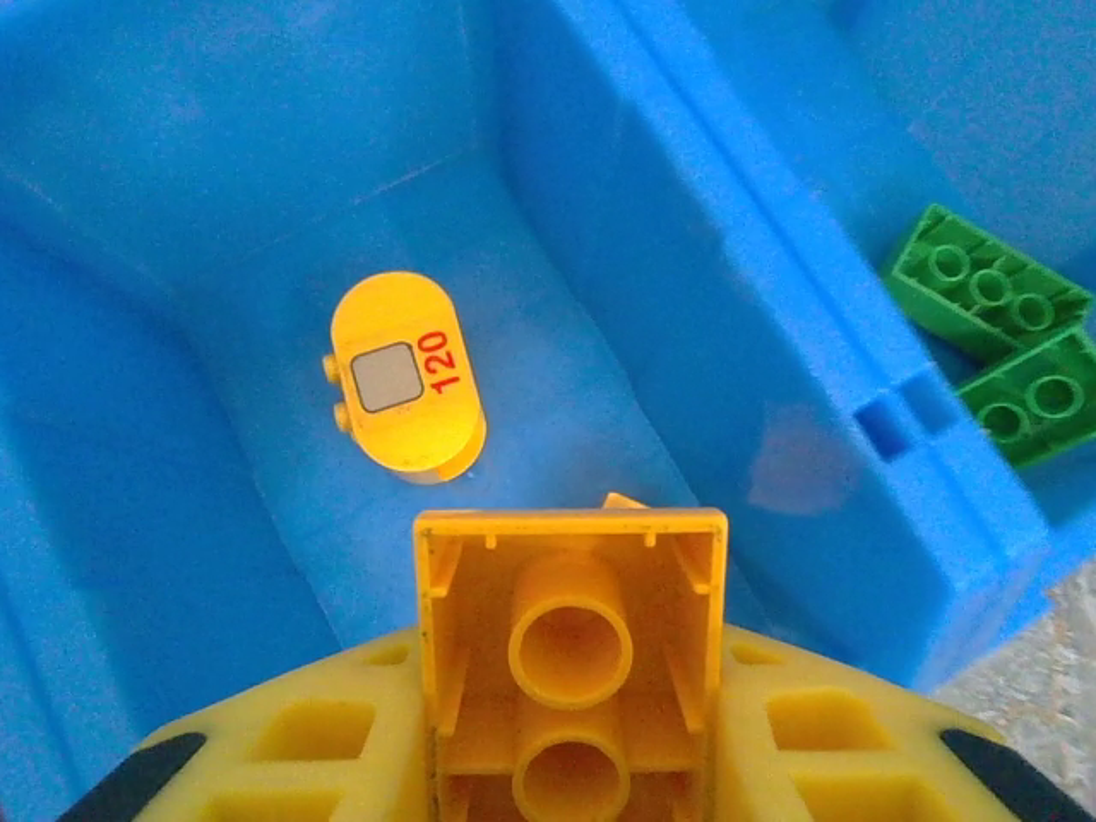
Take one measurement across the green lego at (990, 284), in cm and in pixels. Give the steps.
True size ≈ 3.7 cm
Edge pixels: (955, 344), (1012, 249)
Size in the image = √((1012 - 955)² + (344 - 249)²) = 111 px
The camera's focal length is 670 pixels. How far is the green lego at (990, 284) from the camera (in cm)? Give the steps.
Distance = focal length × true size / size in the image = 670 × 3.7 / 111 = 22.3 cm
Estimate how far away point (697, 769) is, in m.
0.075
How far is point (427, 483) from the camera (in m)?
0.223
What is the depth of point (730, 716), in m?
0.067
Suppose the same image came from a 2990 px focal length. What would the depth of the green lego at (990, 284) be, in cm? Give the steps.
Distance = focal length × true size / size in the image = 2990 × 3.7 / 111 = 99.7 cm
